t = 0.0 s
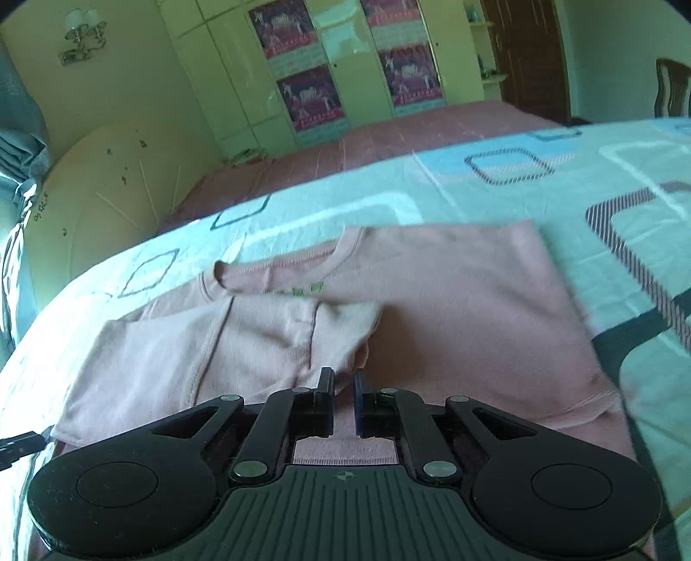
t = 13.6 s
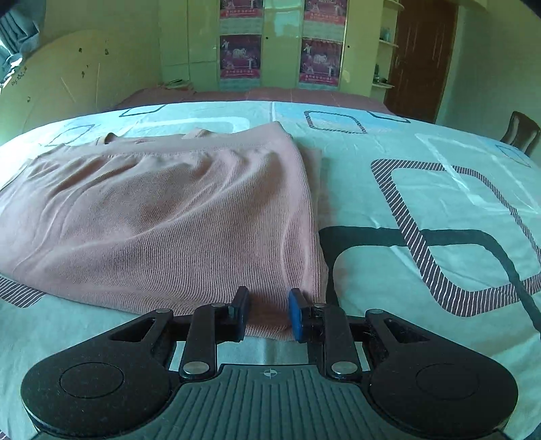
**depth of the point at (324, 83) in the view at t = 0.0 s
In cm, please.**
The depth is 195.4 centimetres.

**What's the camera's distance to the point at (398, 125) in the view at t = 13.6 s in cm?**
The depth is 46.3 centimetres.

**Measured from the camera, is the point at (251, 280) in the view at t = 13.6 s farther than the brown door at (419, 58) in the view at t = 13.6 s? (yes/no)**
no

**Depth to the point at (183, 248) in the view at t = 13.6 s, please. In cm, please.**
Maybe 17.9 centimetres.

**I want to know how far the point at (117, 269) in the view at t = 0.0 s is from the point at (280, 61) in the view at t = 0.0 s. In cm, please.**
roughly 208.2 centimetres

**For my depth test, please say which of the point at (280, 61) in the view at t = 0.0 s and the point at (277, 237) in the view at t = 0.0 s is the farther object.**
Probably the point at (280, 61) in the view at t = 0.0 s.

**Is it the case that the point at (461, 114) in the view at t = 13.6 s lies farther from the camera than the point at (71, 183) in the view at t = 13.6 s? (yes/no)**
yes

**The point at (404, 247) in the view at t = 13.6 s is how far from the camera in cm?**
Approximately 20.6 centimetres.

